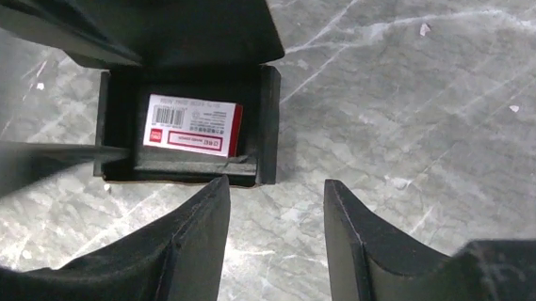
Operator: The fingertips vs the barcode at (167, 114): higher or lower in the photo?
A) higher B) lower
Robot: B
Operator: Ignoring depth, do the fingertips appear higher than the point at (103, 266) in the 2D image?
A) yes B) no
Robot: A
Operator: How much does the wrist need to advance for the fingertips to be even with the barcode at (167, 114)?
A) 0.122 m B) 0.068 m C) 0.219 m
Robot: A
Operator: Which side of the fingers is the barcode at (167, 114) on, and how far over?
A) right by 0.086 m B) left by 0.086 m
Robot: B
